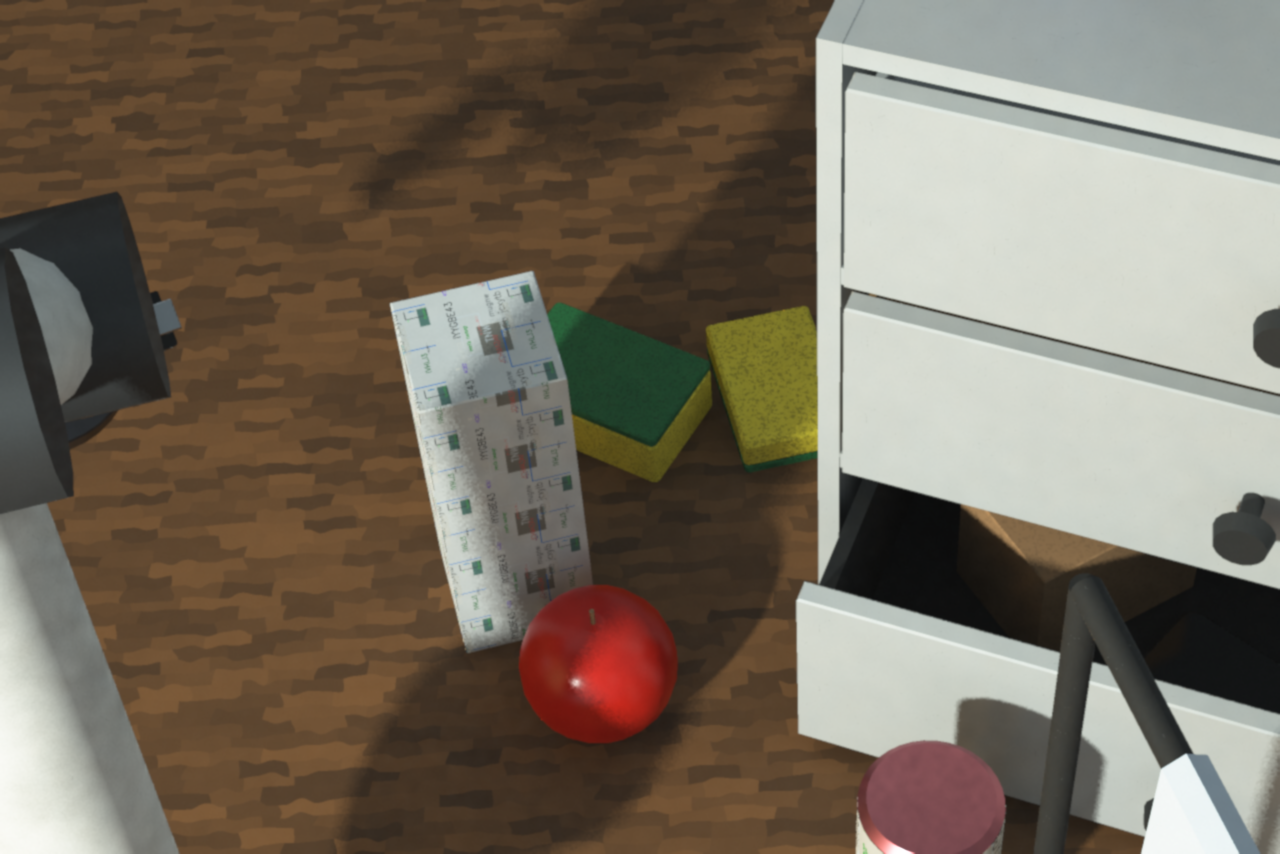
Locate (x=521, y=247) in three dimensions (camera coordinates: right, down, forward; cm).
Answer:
(-7.2, -10.9, 150.4)

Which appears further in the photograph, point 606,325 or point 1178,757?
point 606,325

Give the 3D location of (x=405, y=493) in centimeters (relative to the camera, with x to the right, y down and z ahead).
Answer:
(-13.1, 3.7, 139.0)

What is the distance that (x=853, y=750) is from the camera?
4.164 feet

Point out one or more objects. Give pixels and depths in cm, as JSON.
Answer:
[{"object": "box", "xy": [495, 451], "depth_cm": 119.8}]

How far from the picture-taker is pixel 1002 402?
1114 millimetres

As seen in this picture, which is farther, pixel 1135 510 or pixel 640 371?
pixel 640 371

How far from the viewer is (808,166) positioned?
1532 mm

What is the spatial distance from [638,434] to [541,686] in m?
0.179

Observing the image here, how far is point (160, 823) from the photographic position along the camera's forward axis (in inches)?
37.84

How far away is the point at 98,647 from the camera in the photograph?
35.28 inches

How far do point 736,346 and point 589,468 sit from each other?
0.359 feet

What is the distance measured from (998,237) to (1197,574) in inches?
13.65

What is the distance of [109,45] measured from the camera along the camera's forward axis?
164.0cm

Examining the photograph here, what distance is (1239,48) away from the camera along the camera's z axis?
98.6cm

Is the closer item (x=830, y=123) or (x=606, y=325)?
(x=830, y=123)

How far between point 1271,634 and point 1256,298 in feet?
1.077

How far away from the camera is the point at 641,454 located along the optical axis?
1368mm
